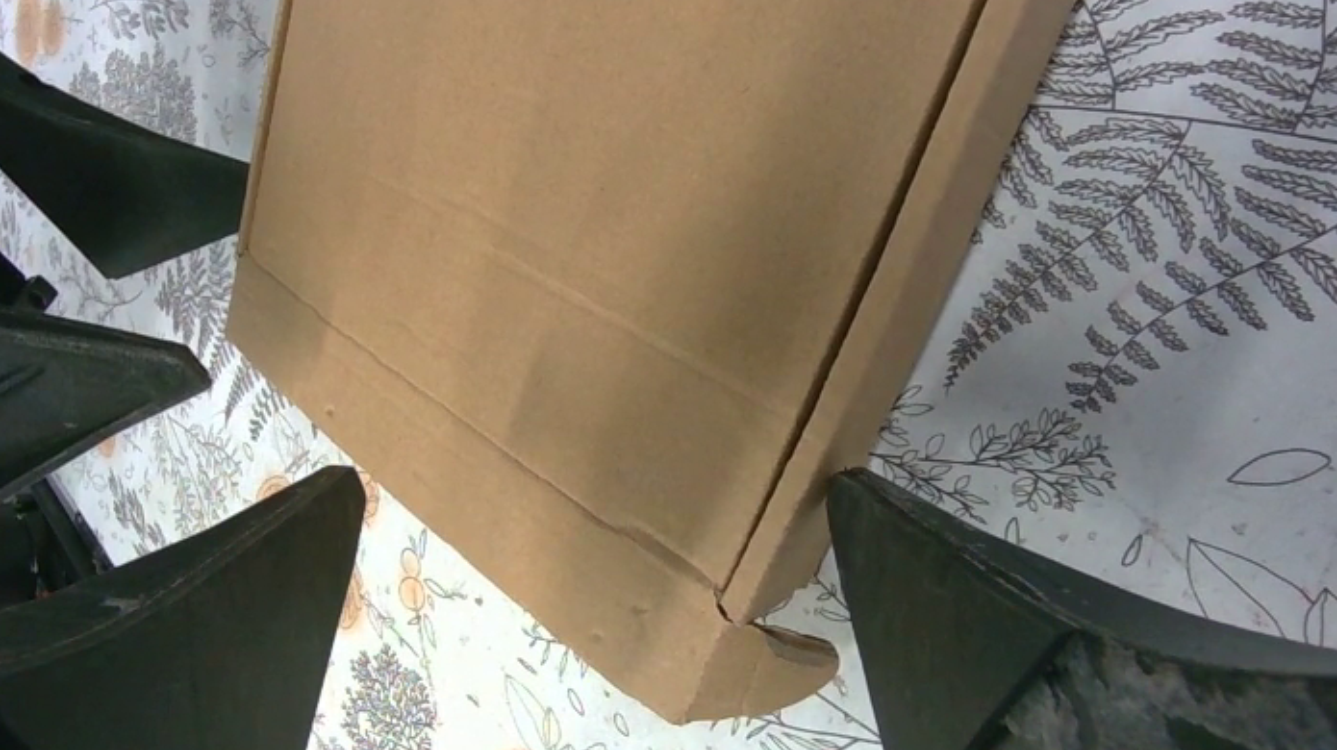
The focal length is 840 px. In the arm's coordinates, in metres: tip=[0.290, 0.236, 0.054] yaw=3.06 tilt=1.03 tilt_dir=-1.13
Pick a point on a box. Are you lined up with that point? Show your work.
Box: at (639, 125)
Going straight down, the gripper lands at: (650, 476)
Error right in the picture ≈ -0.002 m
Error up in the picture ≈ 0.067 m
Picture right, in the arm's axes = (cos(yaw), sin(yaw)) = (cos(3.06), sin(3.06)) = (-0.997, 0.082)
Picture up, in the arm's axes = (-sin(yaw), cos(yaw)) = (-0.082, -0.997)
Move = error right · picture right + error up · picture up = -0.002 · (-0.997, 0.082) + 0.067 · (-0.082, -0.997) = (-0.004, -0.067) m
Goal = tip + move = (0.290, 0.236) + (-0.004, -0.067) = (0.286, 0.169) m
Distance to move = √((-0.004)² + (-0.067)²) = 0.067 m
Lined up (within 0.02 m)? 0.067 ≥ 0.02, so no
